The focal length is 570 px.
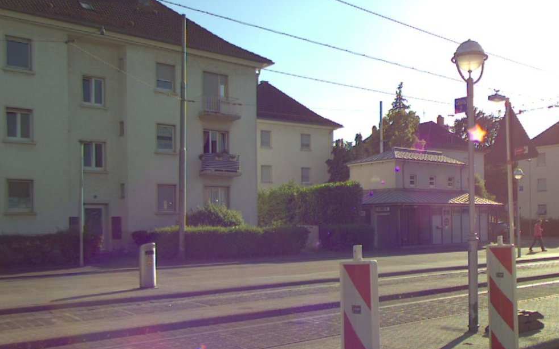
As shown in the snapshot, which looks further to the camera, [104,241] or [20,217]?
[104,241]

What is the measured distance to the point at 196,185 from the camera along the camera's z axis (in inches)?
1163

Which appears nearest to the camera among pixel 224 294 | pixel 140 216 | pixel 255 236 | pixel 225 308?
pixel 225 308

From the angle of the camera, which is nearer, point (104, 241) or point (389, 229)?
point (104, 241)

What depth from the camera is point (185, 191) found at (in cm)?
2916

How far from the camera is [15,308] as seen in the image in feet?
36.4

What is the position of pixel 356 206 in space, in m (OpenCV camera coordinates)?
(4.34, 1.76, 31.43)

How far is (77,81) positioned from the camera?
27177 millimetres

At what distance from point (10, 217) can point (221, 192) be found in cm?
1002

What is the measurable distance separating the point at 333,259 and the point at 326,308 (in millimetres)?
13228

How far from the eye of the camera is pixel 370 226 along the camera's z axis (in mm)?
30385

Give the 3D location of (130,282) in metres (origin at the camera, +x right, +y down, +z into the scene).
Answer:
(-4.03, 2.84, 15.79)

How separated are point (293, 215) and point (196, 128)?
8449 mm

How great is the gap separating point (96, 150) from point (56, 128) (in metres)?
3.62

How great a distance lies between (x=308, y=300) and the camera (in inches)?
411

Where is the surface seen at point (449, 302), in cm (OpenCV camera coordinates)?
(318, 231, 1023)

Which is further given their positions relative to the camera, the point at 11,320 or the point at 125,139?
the point at 125,139

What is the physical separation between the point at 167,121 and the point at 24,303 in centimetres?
1837

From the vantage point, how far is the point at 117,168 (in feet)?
91.3

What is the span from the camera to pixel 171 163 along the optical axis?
2881 cm

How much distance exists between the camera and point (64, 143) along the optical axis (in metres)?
26.1

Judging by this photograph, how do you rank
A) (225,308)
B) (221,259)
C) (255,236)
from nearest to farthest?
(225,308) < (221,259) < (255,236)

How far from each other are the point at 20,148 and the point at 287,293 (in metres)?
16.9
